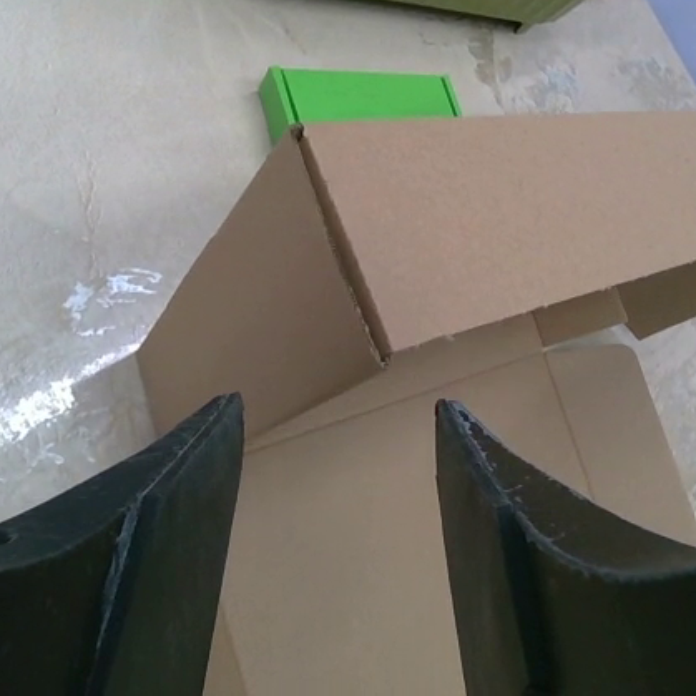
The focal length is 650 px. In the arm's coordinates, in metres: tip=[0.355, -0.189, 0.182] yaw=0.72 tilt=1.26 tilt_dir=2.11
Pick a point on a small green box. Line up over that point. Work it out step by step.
Small green box: at (298, 97)
Where the gripper would land: (161, 477)
Gap right in the picture ~ 0.043 m
Gap up in the picture ~ 0.201 m
Picture right, in the arm's axes = (cos(yaw), sin(yaw)) = (cos(0.72), sin(0.72)) = (0.752, 0.659)
Picture up, in the arm's axes = (-sin(yaw), cos(yaw)) = (-0.659, 0.752)
Move = gap right * picture right + gap up * picture up = 0.043 * (0.752, 0.659) + 0.201 * (-0.659, 0.752) = (-0.100, 0.179) m
Goal = tip + move = (0.355, -0.189) + (-0.100, 0.179) = (0.255, -0.010) m
Length of the move = sqrt((-0.100)**2 + 0.179**2) = 0.205 m
Lined up to begin with (within 0.02 m)? 0.205 >= 0.02, so no
